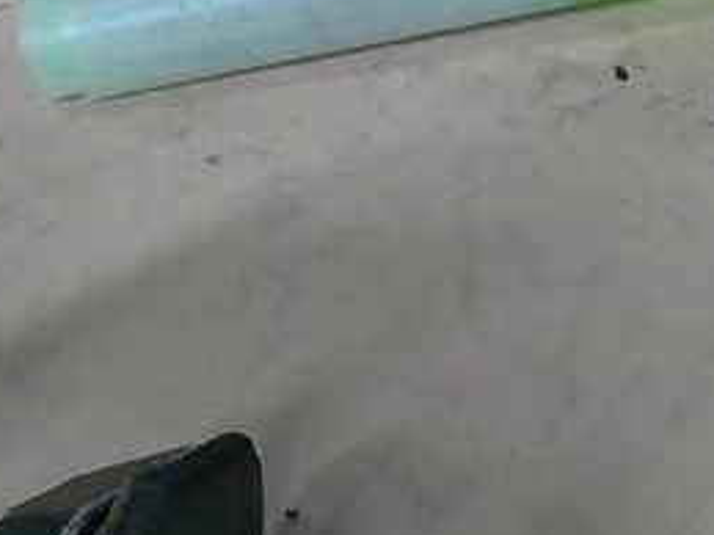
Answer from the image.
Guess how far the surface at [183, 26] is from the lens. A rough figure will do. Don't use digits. Six inches.
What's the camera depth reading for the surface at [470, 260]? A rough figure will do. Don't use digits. Five inches.
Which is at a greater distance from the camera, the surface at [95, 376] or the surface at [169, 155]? The surface at [169, 155].
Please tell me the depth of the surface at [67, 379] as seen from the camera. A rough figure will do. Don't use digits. Five inches.
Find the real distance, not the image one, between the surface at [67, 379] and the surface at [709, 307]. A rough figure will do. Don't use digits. Three inches.
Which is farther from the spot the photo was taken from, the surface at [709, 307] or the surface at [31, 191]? The surface at [31, 191].
